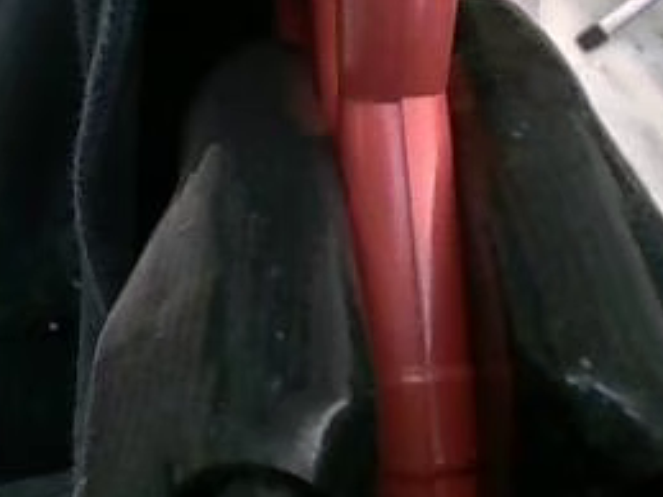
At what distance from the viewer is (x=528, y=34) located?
3.22 inches

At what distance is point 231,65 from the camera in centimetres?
8.0

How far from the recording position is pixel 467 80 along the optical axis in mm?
76

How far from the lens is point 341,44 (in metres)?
0.070

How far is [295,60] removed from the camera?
3.14 inches

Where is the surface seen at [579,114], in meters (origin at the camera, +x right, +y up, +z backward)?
(0.018, 0.010, -0.075)

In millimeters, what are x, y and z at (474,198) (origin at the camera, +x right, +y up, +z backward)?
(9, 3, -69)

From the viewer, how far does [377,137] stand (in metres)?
0.069

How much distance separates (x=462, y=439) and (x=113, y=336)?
23 mm

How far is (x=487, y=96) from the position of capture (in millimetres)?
74

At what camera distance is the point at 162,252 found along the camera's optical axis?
6.7 cm

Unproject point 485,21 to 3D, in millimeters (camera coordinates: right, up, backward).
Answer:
(12, 18, -81)

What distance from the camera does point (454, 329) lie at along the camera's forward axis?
6.7 centimetres
